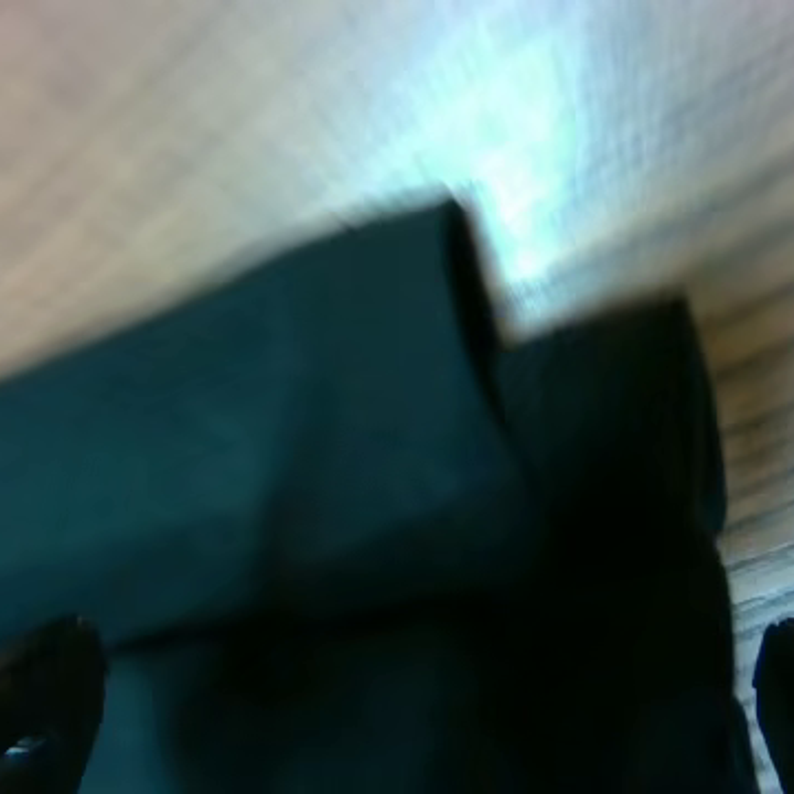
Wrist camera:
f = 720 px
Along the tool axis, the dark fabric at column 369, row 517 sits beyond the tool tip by 0.043 metres.
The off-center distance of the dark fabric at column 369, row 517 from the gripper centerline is 0.011 metres left.
